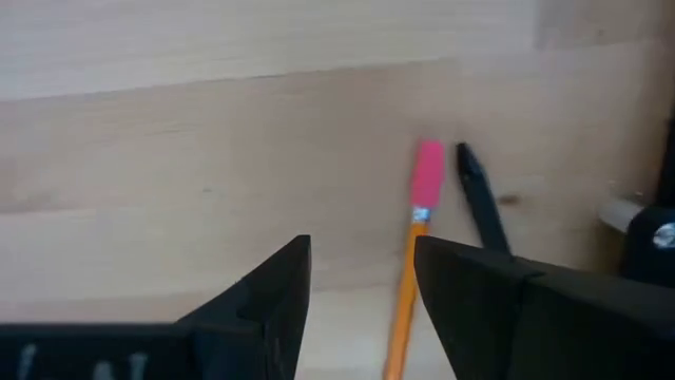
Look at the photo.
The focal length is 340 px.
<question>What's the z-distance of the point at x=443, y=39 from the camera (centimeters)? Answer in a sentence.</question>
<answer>Relative to the camera, the point at x=443, y=39 sits at a depth of 12.1 centimeters.</answer>
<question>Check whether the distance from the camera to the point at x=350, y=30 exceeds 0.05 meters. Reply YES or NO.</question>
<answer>YES</answer>
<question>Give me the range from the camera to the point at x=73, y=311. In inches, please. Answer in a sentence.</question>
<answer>The estimated depth of the point at x=73, y=311 from the camera is 6.7 inches.</answer>
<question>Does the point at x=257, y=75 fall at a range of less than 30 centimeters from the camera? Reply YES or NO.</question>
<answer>YES</answer>
